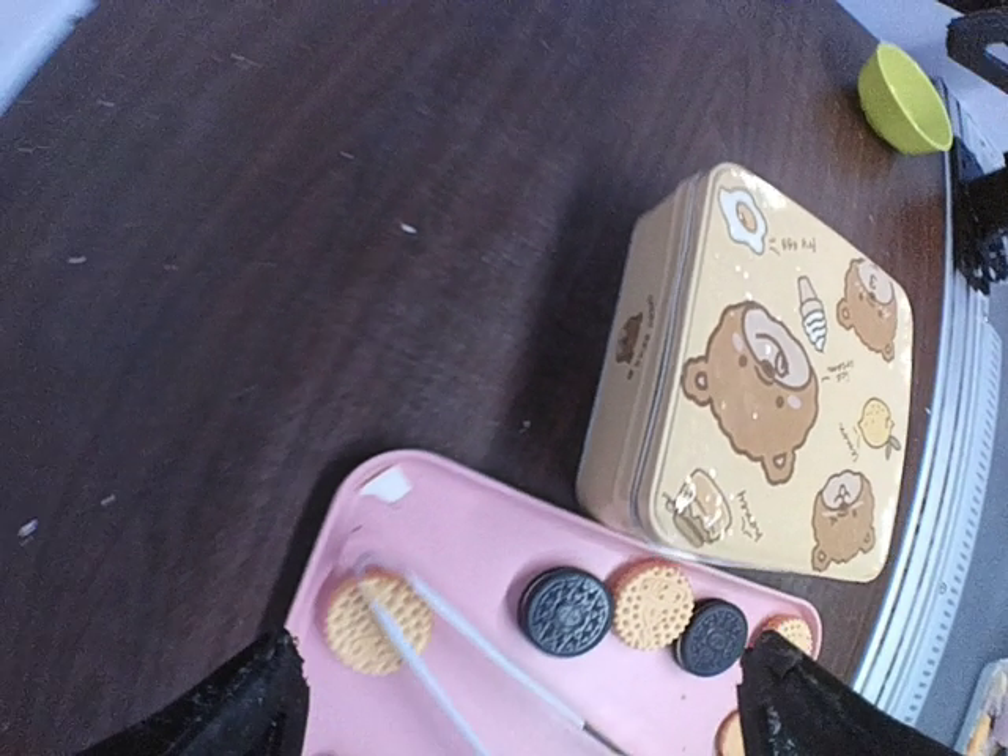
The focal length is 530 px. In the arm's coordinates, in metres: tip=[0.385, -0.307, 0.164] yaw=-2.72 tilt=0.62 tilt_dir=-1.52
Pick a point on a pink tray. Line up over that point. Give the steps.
Pink tray: at (474, 536)
Going straight down, the gripper lands at: (442, 554)
Offset right in the picture ≈ 0.016 m
Offset up in the picture ≈ 0.008 m
Picture right, in the arm's axes = (cos(yaw), sin(yaw)) = (cos(-2.72), sin(-2.72)) = (-0.912, -0.409)
Picture up, in the arm's axes = (-sin(yaw), cos(yaw)) = (0.409, -0.912)
Move = offset right × picture right + offset up × picture up = 0.016 × (-0.912, -0.409) + 0.008 × (0.409, -0.912) = (-0.011, -0.014) m
Target = tip + move = (0.385, -0.307) + (-0.011, -0.014) = (0.374, -0.321) m
Distance to move = √((-0.011)² + (-0.014)²) = 0.018 m
Already lined up (within 0.02 m)? 0.018 < 0.02, so yes
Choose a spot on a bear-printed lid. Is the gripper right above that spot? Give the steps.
Bear-printed lid: at (778, 444)
Going straight down, the gripper lands at: (442, 554)
Offset right in the picture ≈ 0.147 m
Offset up in the picture ≈ 0.048 m
Picture right, in the arm's axes = (cos(yaw), sin(yaw)) = (cos(-2.72), sin(-2.72)) = (-0.912, -0.409)
Picture up, in the arm's axes = (-sin(yaw), cos(yaw)) = (0.409, -0.912)
Move = offset right × picture right + offset up × picture up = 0.147 × (-0.912, -0.409) + 0.048 × (0.409, -0.912) = (-0.114, -0.104) m
Target = tip + move = (0.385, -0.307) + (-0.114, -0.104) = (0.271, -0.411) m
Distance to move = √((-0.114)² + (-0.104)²) = 0.154 m
Lined up (within 0.02 m)? 0.154 ≥ 0.02, so no
